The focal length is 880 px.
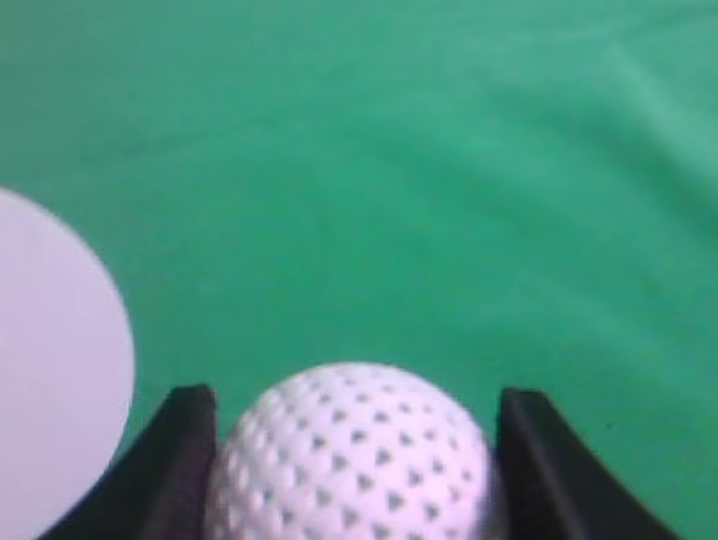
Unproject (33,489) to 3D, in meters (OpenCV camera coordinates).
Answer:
(-0.096, 0.064, 0.262)

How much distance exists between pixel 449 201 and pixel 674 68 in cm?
7.9

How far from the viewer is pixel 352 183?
10.52 inches

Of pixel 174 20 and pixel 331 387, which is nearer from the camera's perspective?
pixel 331 387

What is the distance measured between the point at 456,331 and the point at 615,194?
0.064 metres

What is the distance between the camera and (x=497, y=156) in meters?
0.268

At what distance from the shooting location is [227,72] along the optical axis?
10.46 inches

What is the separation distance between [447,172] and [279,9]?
0.072 m

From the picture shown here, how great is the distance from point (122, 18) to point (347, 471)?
0.674ft

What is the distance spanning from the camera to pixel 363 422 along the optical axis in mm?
103

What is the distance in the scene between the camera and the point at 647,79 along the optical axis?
26.8 cm

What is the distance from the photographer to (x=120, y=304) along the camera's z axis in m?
0.266

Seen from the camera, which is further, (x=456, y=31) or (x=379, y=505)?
(x=456, y=31)

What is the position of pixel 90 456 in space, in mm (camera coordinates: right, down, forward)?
(-80, 55, 264)

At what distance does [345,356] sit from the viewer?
0.880 feet

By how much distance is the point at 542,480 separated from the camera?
9.4 centimetres

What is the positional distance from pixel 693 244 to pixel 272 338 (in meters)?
0.131

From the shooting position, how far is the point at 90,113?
265 millimetres

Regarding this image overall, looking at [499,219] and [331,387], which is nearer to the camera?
[331,387]

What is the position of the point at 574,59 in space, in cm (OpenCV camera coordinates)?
(6.6, -6.4, 26.7)

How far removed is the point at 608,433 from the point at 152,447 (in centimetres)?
20.0
